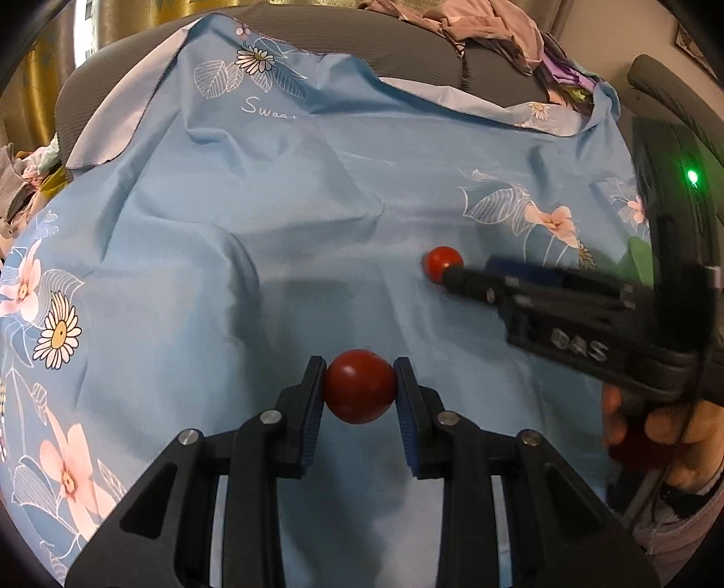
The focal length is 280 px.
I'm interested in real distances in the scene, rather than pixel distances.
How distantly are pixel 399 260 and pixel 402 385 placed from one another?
0.123 meters

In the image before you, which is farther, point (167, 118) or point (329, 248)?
point (167, 118)

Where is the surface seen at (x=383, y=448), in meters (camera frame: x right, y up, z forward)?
(0.011, -0.082, 0.133)

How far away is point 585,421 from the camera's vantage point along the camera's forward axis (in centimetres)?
15.0

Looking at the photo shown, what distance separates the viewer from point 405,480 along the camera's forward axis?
0.124 m

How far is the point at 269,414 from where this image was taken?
77 millimetres

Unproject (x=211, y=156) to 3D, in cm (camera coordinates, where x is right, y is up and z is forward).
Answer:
(-16.1, 14.7, 23.6)

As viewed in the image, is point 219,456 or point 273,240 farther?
point 273,240

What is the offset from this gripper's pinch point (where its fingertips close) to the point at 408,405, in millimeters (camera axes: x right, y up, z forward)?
(15, -1, -45)

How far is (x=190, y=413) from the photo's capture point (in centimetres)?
11.4

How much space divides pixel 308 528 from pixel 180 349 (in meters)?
0.116

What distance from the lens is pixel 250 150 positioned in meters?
0.238

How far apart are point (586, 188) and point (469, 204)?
0.502 m

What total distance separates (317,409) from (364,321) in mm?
87

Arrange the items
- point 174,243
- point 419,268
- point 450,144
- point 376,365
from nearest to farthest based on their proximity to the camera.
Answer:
1. point 376,365
2. point 174,243
3. point 419,268
4. point 450,144

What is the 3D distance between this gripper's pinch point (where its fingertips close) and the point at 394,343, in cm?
4.4

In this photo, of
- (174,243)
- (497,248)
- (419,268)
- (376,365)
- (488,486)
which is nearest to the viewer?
(488,486)

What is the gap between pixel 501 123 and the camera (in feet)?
1.416

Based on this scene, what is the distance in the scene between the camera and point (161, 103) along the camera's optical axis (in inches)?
9.22

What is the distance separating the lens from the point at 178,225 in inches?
5.91

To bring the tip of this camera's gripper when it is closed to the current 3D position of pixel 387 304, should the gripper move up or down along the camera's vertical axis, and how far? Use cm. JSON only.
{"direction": "up", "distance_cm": 2.9}

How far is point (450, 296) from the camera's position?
19.7cm

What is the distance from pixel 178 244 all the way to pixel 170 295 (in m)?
0.035

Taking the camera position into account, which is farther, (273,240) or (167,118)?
(167,118)

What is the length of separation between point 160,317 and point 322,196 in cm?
13.5

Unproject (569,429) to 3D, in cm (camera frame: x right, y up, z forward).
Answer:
(15.4, -10.0, 14.6)

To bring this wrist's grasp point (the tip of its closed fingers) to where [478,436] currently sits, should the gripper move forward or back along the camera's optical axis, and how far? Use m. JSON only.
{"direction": "back", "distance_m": 0.064}
